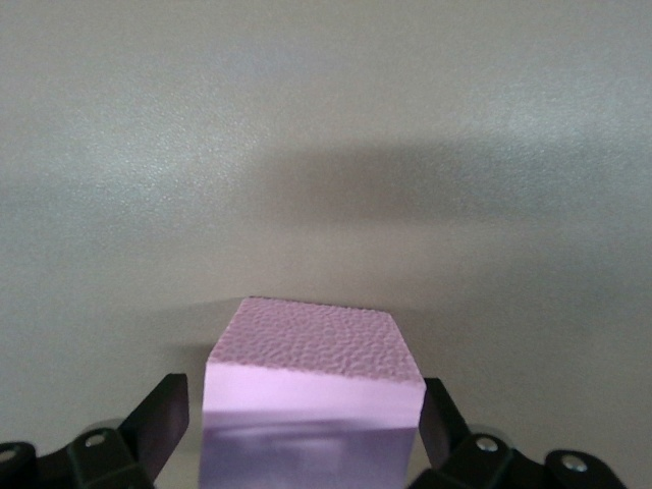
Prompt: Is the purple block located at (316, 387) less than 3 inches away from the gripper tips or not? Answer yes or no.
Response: Yes.

